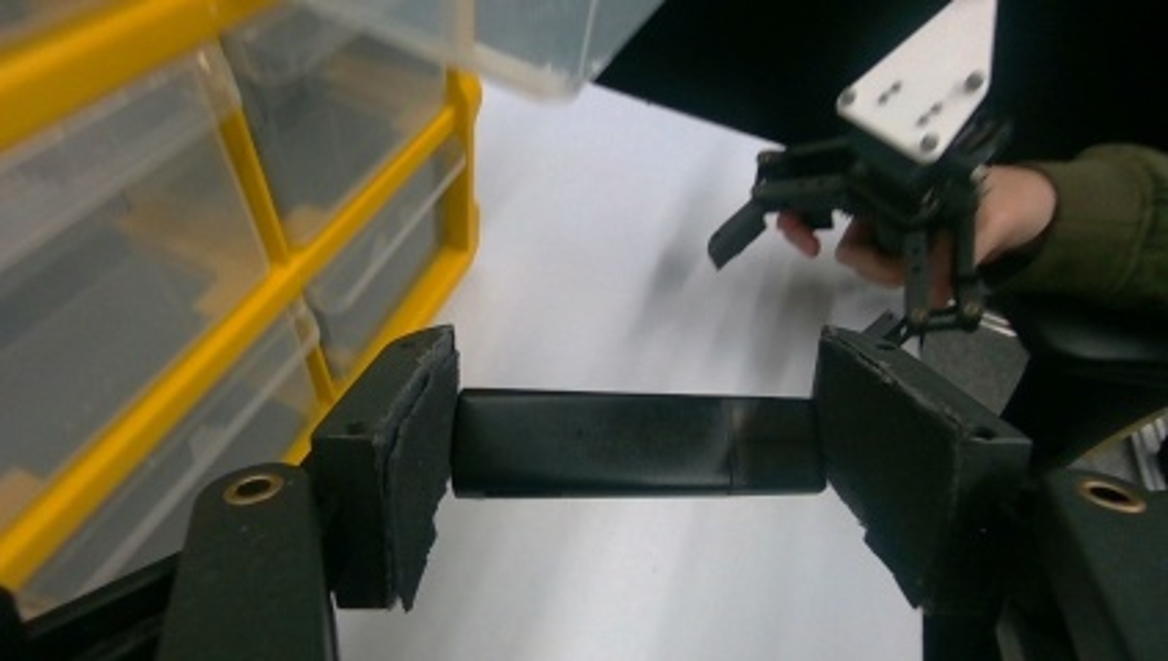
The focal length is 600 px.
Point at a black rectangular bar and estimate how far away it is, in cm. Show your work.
Position in the image: (621, 444)
Opposite edges: (453, 443), (819, 443)
Size in the image = 819 - 453 = 366 px
True size: about 5.2 cm
Depth = focal length * true size / size in the image = 600 * 5.2 / 366 = 8.5 cm
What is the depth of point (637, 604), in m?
0.273
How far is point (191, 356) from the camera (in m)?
0.181
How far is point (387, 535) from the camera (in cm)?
6.5
